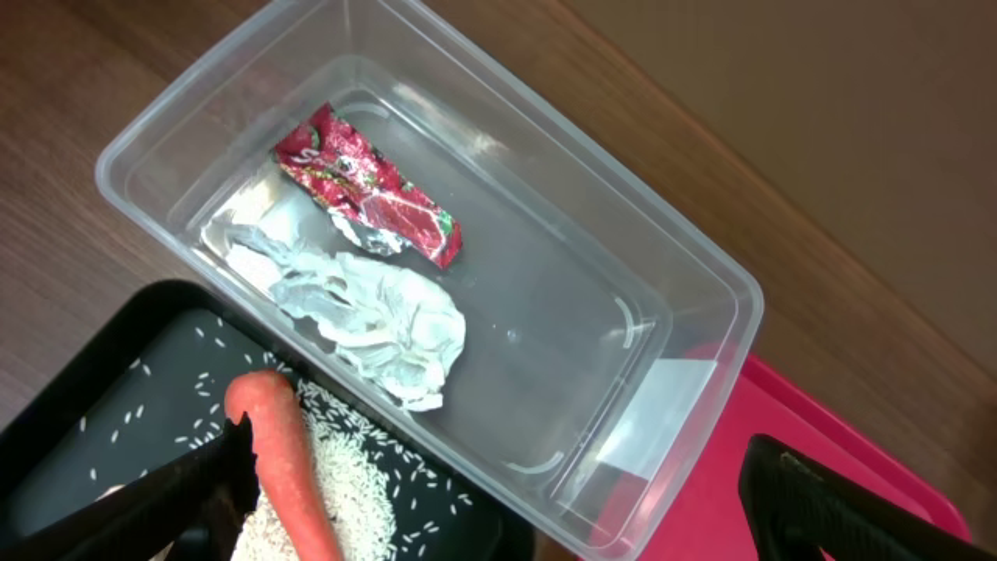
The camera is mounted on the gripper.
Looking at the image, how far left or right of the fingertips is the red wrapper at pixel <331, 158>? Give it in inches. Roughly is fine. 5 inches left
